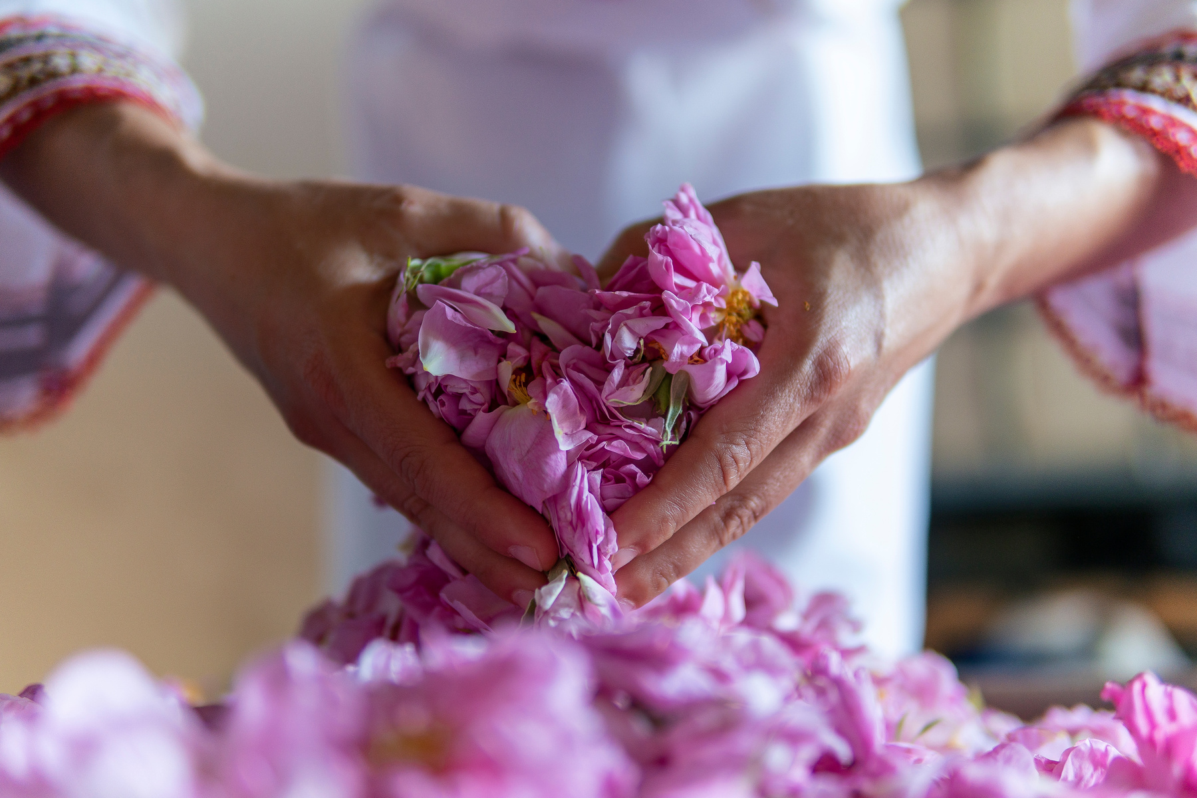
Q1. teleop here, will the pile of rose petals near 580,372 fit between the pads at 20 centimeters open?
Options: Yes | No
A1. Yes

